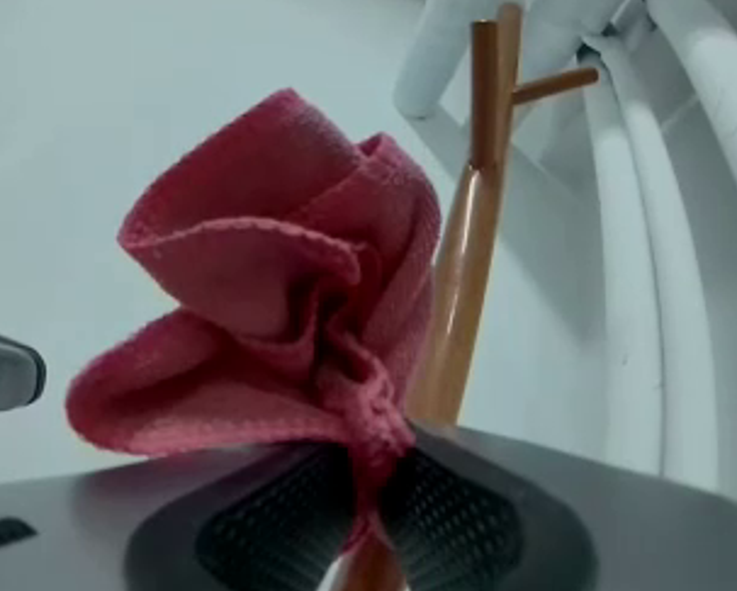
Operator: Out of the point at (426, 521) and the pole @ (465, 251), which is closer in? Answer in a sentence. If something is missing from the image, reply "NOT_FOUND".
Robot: In this photo, of the point at (426, 521) and the pole @ (465, 251), the one closer to the camera is the point at (426, 521).
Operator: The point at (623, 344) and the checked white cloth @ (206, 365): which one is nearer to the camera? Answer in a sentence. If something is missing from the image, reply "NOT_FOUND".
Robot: NOT_FOUND
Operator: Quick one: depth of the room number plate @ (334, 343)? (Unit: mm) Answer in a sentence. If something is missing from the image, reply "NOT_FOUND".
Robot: NOT_FOUND
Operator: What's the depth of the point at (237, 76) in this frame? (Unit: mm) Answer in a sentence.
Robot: Looking through the camera, the point at (237, 76) is about 696 millimetres away.
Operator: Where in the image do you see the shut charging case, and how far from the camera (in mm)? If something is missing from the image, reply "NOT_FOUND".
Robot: NOT_FOUND
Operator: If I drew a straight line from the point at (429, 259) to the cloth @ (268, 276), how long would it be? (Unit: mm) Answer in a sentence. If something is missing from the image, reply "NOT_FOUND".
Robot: Measured point to point, the point at (429, 259) and the cloth @ (268, 276) are 46 millimetres apart.
